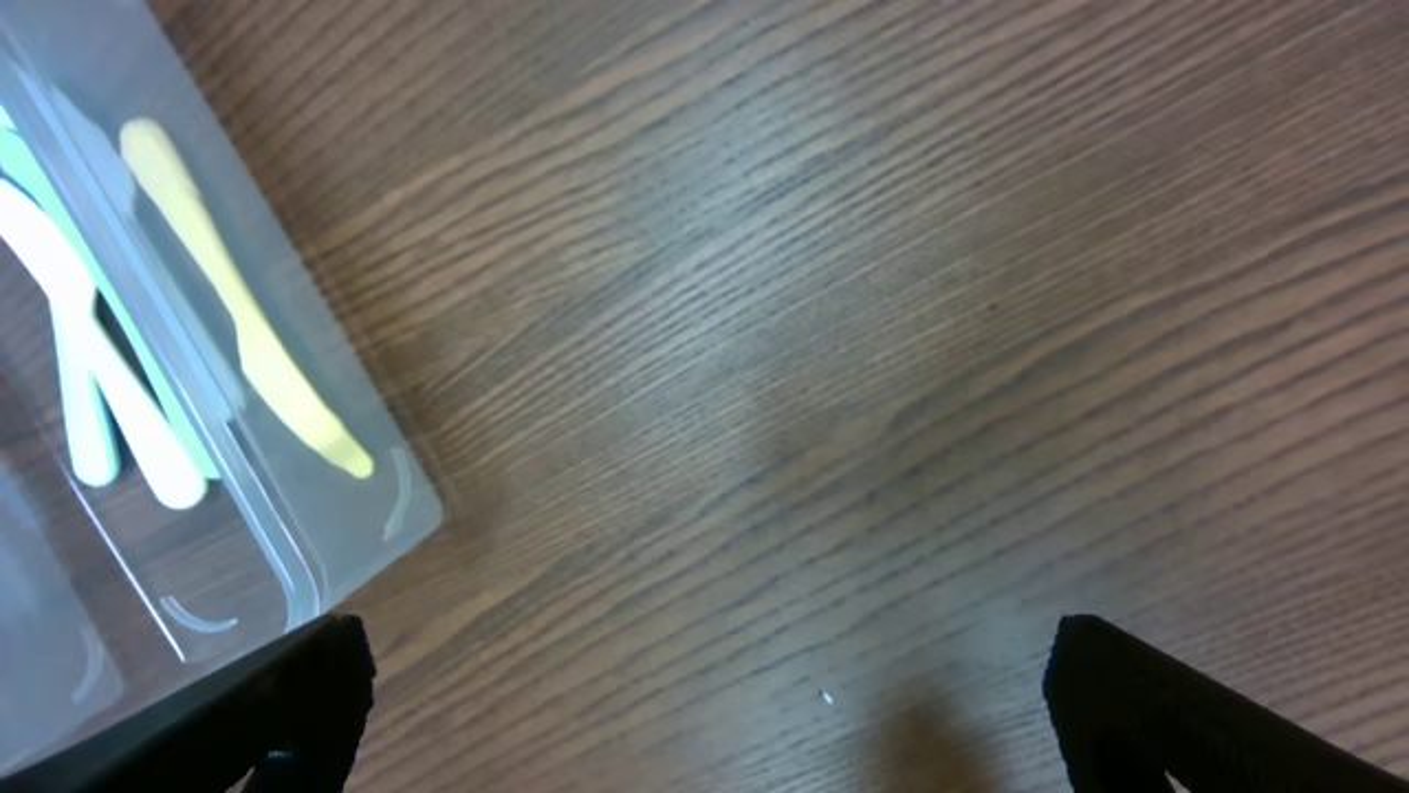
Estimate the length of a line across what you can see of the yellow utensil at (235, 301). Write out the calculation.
True size ≈ 17.1 cm
Edges: (125, 127), (339, 465)
Size in pixels = √((339 − 125)² + (465 − 127)²) = 400 px
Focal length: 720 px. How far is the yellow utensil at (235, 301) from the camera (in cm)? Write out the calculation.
Depth = focal length × true size ÷ size in pixels = 720 × 17.1 ÷ 400 = 30.8 cm
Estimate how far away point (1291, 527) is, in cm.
24.0
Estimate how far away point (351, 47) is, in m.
0.282
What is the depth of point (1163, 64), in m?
0.231
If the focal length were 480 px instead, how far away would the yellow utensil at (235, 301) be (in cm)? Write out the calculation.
Depth = focal length × true size ÷ size in pixels = 480 × 17.1 ÷ 400 = 20.5 cm
